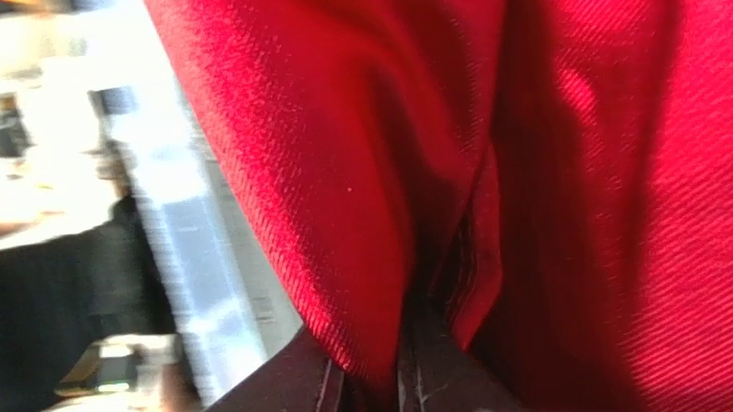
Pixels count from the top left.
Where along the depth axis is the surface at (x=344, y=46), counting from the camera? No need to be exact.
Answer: 9 cm.
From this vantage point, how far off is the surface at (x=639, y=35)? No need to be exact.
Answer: 9 cm.
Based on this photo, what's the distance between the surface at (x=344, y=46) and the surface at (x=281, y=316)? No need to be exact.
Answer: 22 cm.
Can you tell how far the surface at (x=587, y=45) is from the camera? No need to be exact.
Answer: 9 cm.
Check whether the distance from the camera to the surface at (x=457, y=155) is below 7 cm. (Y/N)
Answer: N.
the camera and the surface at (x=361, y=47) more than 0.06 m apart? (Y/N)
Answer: Y.
